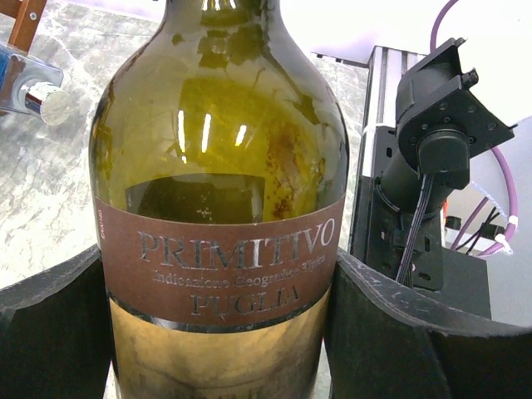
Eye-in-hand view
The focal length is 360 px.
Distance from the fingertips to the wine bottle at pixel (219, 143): 7.8 cm.
